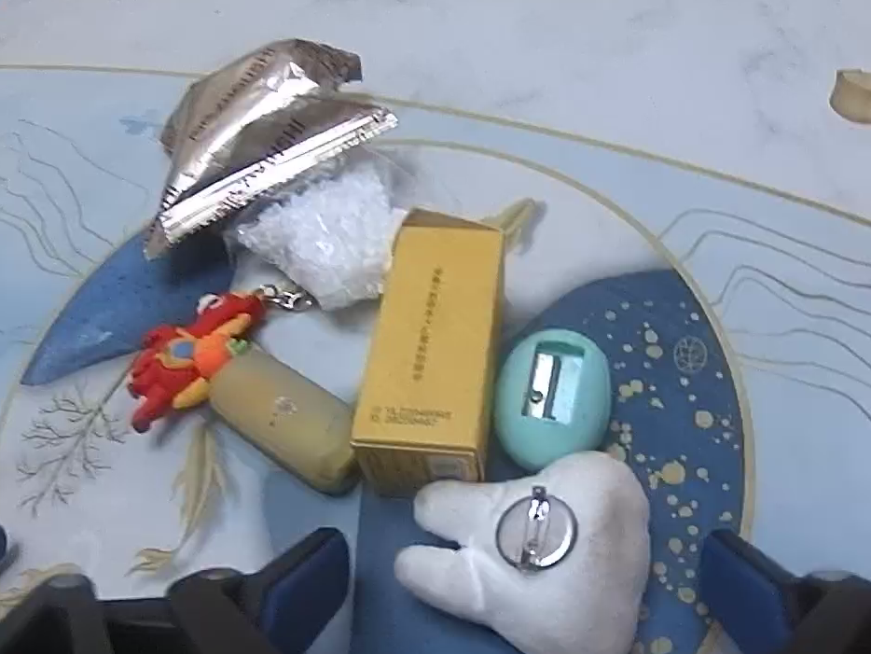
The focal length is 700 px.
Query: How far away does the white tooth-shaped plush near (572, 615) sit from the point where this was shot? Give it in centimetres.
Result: Maybe 14.4 cm.
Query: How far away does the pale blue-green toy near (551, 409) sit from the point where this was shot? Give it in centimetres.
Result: Maybe 17.7 cm.
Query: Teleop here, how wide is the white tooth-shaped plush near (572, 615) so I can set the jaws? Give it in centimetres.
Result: 5.7 cm
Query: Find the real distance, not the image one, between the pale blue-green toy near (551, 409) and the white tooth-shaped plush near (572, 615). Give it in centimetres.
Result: Best guess: 5.4 cm.
